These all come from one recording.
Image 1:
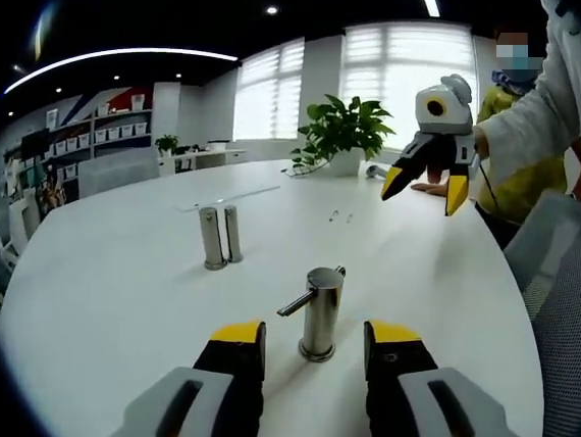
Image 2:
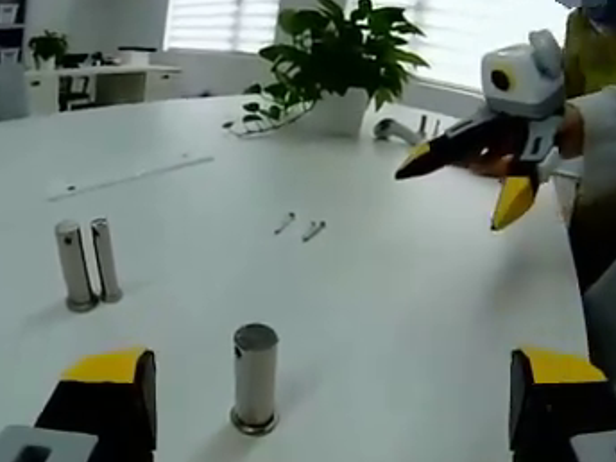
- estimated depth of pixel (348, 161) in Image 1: 85 centimeters
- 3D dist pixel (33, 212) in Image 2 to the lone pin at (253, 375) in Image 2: 35 centimeters
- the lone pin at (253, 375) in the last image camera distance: 16 centimeters
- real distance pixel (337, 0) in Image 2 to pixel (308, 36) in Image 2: 201 centimeters
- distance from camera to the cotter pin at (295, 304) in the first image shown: 9 centimeters
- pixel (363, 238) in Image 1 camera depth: 30 centimeters
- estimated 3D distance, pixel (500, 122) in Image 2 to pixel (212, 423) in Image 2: 36 centimeters
